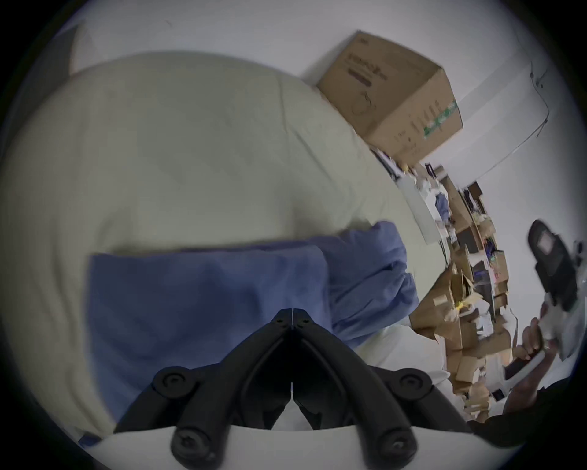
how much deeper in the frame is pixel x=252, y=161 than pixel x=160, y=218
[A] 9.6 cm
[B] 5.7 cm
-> [A] 9.6 cm
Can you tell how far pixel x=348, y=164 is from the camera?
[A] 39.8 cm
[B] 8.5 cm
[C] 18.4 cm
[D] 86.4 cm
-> [A] 39.8 cm
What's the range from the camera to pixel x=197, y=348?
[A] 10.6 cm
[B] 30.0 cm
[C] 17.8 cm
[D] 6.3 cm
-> [A] 10.6 cm
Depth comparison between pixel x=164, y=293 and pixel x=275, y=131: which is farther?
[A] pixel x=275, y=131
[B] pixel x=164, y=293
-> [A] pixel x=275, y=131
